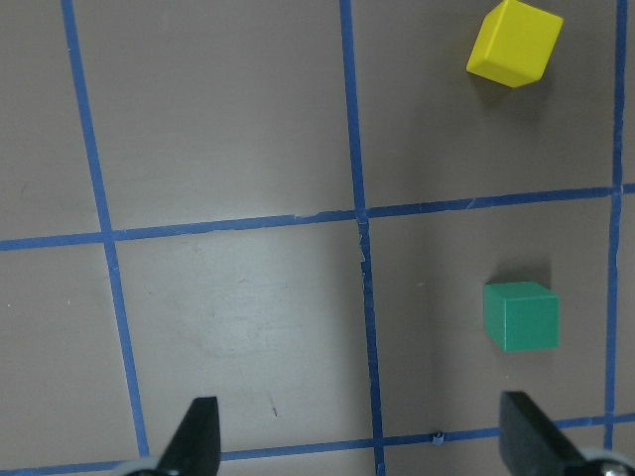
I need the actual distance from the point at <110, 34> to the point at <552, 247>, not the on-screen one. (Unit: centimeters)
About 45.2 centimeters, straight-line.

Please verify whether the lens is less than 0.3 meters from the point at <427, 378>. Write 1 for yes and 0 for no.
0

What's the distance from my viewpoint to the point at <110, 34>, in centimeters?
Close to 40.2 centimeters.

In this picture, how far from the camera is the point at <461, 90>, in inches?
Approximately 16.4 inches.

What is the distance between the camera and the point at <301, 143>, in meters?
It's about 0.422 meters away.

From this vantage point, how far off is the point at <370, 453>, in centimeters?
I'd say 47.9 centimeters.

